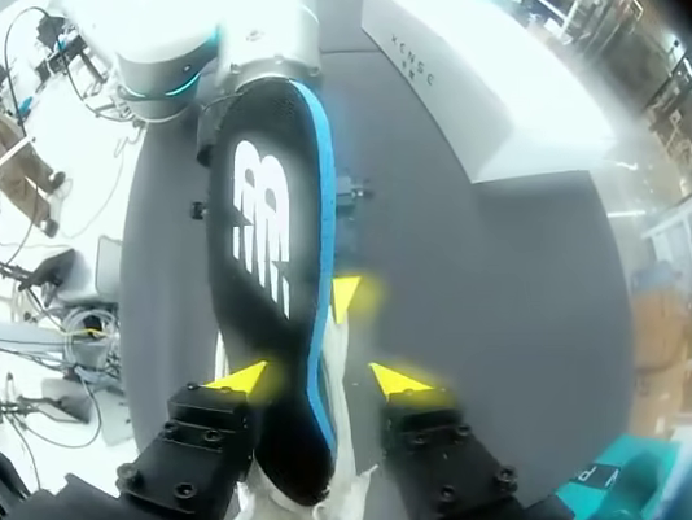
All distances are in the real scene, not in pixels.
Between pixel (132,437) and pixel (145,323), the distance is 91.7 cm.
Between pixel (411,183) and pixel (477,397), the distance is 22.5 cm.
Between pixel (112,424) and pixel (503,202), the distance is 115.5 cm.
